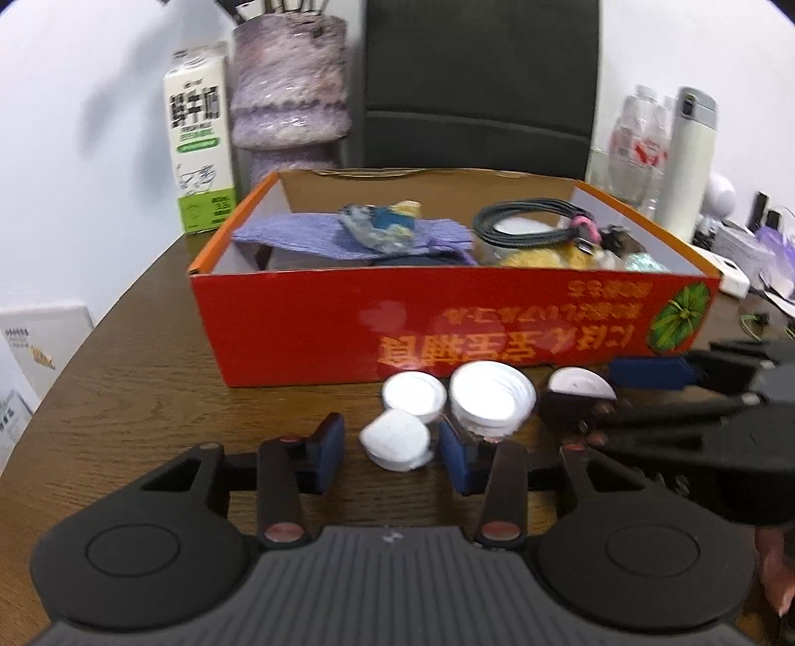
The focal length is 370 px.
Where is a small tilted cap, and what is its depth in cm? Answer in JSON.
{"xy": [395, 441], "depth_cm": 15.3}
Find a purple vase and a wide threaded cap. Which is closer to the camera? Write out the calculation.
Purple vase: pixel (291, 100), depth ≈ 29.7 cm
Wide threaded cap: pixel (492, 395), depth ≈ 17.1 cm
Depths: 17.1 < 29.7
Answer: wide threaded cap
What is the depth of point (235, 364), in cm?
17.9
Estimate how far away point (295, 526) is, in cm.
6.1
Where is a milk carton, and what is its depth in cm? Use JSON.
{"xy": [202, 139], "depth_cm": 33.3}
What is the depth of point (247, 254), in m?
0.21
